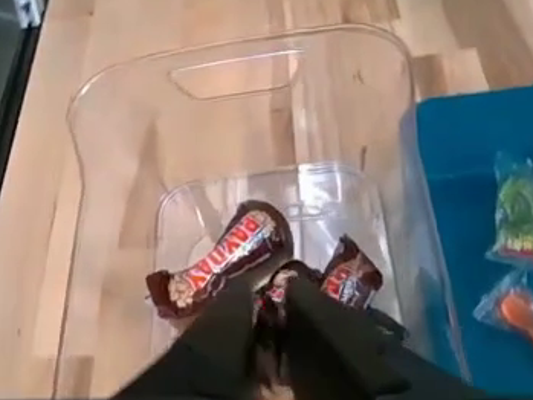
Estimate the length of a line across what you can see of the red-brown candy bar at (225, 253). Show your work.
Physical size ≈ 9.2 cm
Opposite edges: (151, 300), (283, 217)
Size in the image = √((283 - 151)² + (300 - 217)²) = 156 px
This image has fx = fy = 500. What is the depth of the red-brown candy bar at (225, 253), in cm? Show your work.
Depth = focal length × physical size / size in the image = 500 × 9.2 / 156 = 29.5 cm
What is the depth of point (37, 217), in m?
0.36
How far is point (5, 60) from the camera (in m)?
0.46
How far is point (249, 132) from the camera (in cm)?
35.8
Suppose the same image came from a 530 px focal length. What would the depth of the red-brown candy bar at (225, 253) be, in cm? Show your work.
Depth = focal length × physical size / size in the image = 530 × 9.2 / 156 = 31.3 cm
